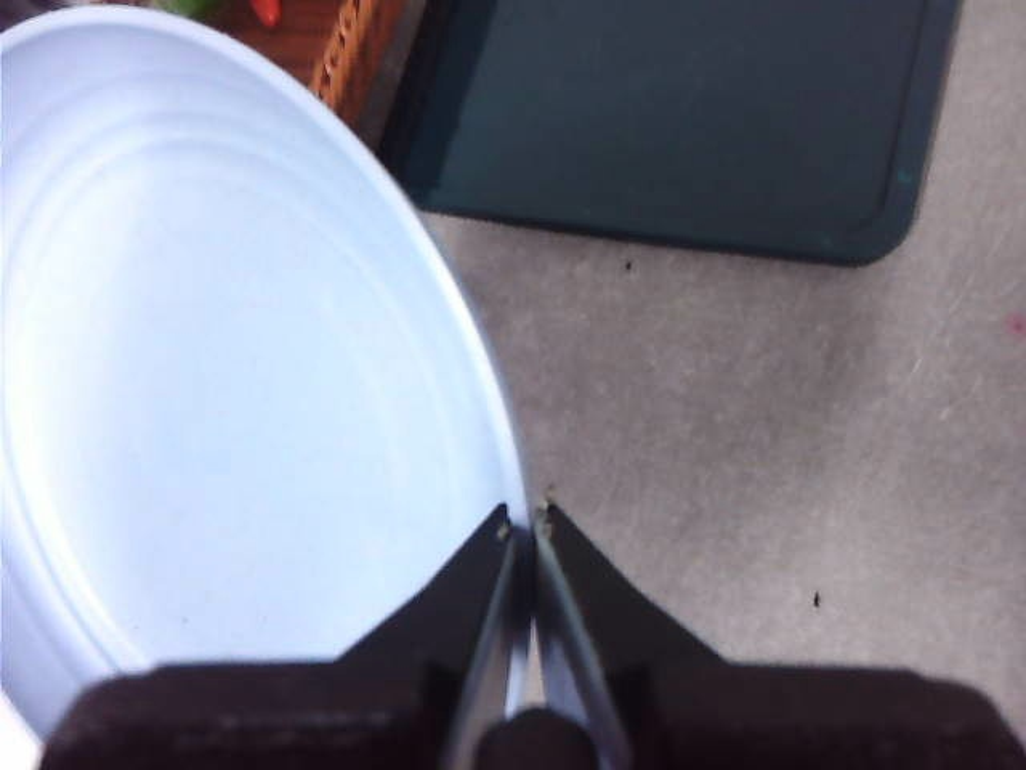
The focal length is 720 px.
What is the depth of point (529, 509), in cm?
12.4
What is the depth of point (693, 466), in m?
0.312
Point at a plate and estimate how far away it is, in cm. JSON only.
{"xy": [210, 369], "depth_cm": 17.7}
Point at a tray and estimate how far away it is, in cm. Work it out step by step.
Position in the image: (674, 121)
Edge pixels: (385, 133), (933, 133)
Size in the image = 933 - 385 = 548 px
Physical size: about 27.0 cm
Depth = focal length * physical size / size in the image = 720 * 27.0 / 548 = 35.5 cm
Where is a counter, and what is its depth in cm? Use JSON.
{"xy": [770, 466], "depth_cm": 30.2}
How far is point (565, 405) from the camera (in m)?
0.337
